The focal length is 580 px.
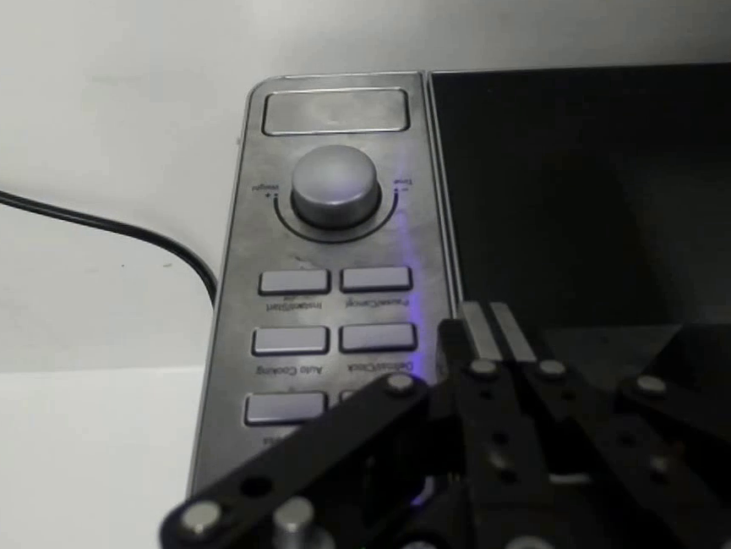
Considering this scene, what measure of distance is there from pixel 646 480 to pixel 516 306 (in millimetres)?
102

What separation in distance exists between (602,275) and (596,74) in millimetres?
107

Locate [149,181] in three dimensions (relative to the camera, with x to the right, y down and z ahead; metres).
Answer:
(-0.121, -0.052, 0.325)

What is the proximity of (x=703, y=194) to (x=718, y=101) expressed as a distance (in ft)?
0.181

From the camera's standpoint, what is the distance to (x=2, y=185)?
12.81 inches

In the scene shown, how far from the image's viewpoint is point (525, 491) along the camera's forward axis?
0.272ft

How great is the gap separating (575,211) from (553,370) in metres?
0.100

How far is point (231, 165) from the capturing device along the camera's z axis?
317 mm

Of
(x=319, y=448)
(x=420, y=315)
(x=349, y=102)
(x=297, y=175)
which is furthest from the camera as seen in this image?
(x=349, y=102)

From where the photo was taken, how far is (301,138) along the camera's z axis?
0.231 meters

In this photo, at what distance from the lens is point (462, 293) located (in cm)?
18.7

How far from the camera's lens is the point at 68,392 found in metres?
0.505

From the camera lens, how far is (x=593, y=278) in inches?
7.52

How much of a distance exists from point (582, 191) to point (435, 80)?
8.2 centimetres

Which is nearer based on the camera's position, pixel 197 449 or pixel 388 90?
pixel 197 449

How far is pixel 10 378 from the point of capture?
1.683ft

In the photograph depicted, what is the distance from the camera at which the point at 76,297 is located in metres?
0.419

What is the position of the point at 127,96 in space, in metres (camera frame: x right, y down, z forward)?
(-0.114, -0.086, 0.279)

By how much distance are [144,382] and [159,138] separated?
10.91 inches

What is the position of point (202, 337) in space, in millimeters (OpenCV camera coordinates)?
(-132, 51, 471)

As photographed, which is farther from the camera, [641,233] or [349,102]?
[349,102]

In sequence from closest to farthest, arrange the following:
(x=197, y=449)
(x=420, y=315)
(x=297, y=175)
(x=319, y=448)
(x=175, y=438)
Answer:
1. (x=319, y=448)
2. (x=197, y=449)
3. (x=420, y=315)
4. (x=297, y=175)
5. (x=175, y=438)

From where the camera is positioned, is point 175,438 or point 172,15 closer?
point 172,15
